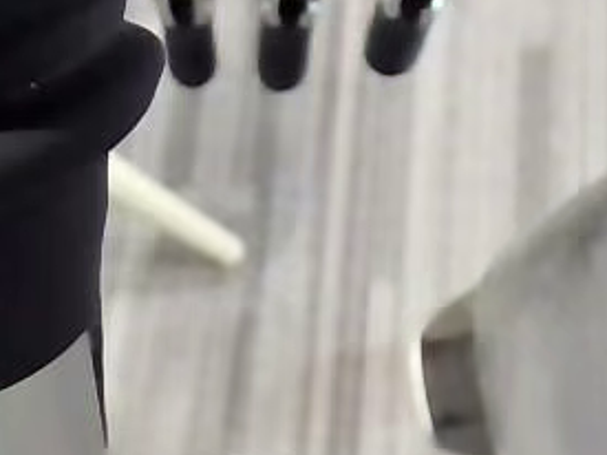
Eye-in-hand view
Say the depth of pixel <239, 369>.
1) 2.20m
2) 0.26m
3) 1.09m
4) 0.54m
4

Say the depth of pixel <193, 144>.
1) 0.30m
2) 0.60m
2

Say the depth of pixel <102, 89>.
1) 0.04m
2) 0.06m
2

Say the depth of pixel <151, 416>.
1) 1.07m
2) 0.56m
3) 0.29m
2

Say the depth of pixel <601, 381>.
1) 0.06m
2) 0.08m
2

